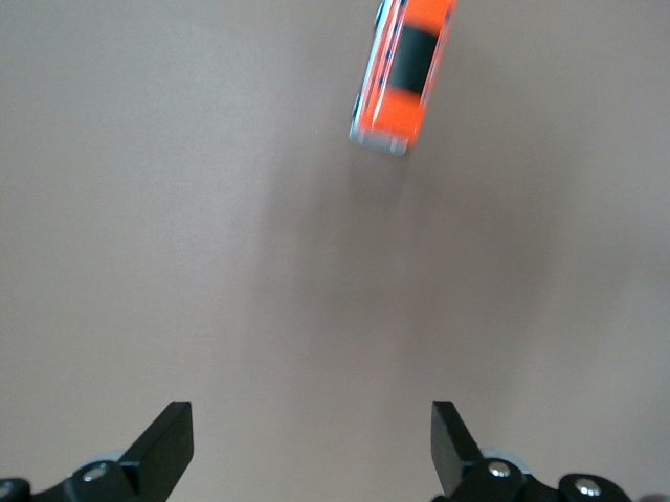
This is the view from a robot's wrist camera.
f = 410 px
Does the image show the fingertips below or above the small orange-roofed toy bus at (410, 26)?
Below
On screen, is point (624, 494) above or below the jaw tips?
Below
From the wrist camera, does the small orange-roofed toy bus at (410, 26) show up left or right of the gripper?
Right
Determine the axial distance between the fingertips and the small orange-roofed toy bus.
Approximately 7.3 centimeters
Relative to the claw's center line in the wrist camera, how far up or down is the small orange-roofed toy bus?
18.2 centimeters up
